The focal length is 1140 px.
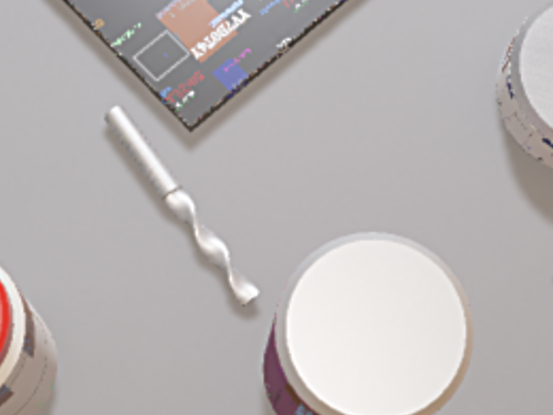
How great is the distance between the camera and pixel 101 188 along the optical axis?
539mm

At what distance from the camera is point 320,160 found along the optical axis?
54.9cm

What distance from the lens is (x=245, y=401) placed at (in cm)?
51.6

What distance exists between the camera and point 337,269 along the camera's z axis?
1.382 feet

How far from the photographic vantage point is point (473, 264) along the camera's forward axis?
1.766 feet

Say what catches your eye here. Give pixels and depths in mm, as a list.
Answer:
- can (366,341): 414 mm

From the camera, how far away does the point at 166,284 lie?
528 mm
